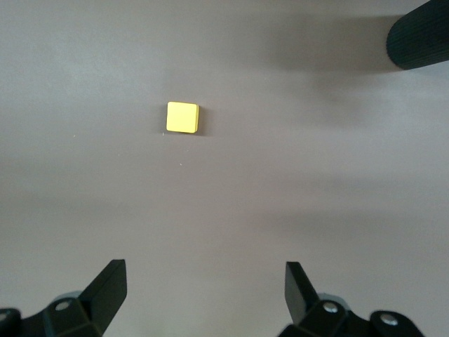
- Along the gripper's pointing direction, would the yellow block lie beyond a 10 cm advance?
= Yes
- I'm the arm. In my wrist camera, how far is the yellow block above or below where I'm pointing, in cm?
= up 11.9
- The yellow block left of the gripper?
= Yes
